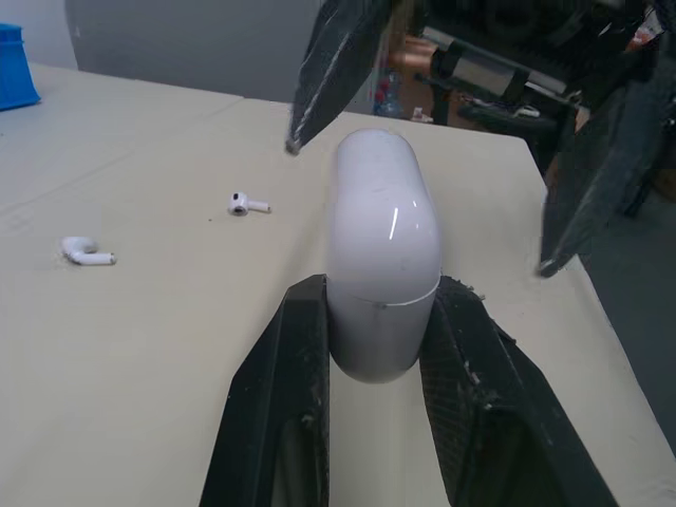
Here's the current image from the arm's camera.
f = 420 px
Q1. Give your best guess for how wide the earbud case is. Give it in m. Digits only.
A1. 0.020

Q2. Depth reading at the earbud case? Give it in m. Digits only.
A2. 0.068

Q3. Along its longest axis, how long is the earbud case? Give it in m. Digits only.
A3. 0.052

